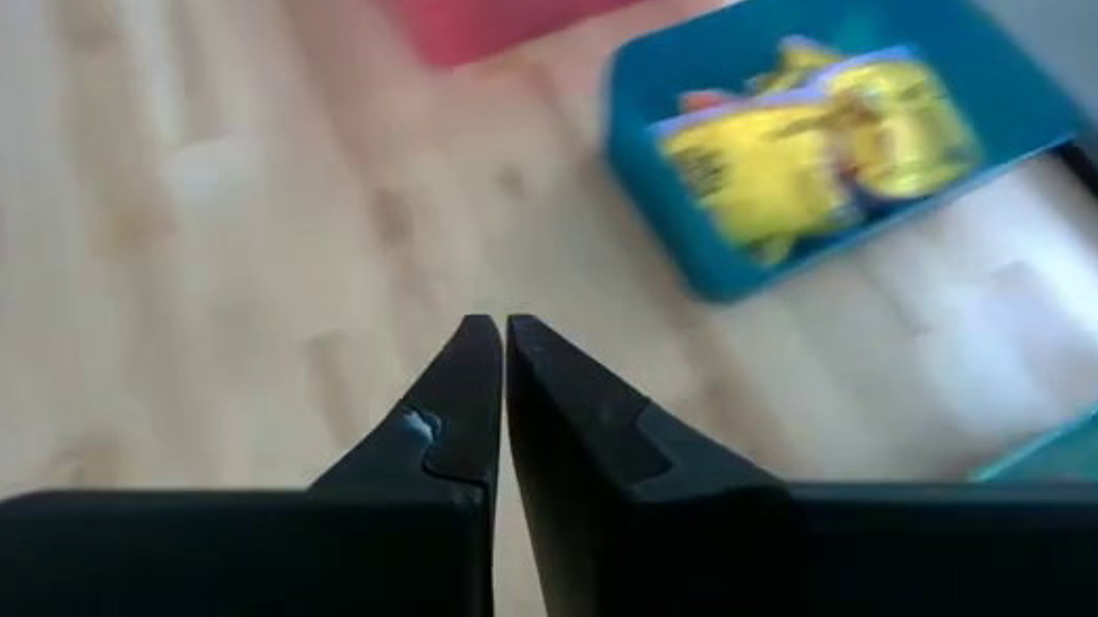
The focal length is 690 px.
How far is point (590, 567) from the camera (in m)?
0.067
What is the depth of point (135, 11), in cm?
41.3
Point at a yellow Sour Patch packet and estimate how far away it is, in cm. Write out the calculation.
Location: (912, 147)
Edge pixels: (869, 55), (930, 195)
Apparent size = √((930 − 869)² + (195 − 55)²) = 153 px
True size ≈ 7.8 cm
Distance from the camera = focal length × true size ÷ apparent size = 690 × 7.8 ÷ 153 = 35.2 cm
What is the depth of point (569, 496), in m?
0.073
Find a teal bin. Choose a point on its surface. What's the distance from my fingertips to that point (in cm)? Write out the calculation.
Where the fingertips would meet: pixel (516, 353), depth ≈ 10.9 cm
Teal bin: pixel (880, 5), depth ≈ 35.9 cm
Ahead = object depth − fingertip depth = 35.9 − 10.9 = 25.0 cm
Right of the fingertips ≈ 21.8 cm
Down from the fingertips ≈ -14.1 cm
Total distance = √(ahead² + right² + down²) = √(25.0² + 21.8² + (-14.1)²) = 36.0 cm
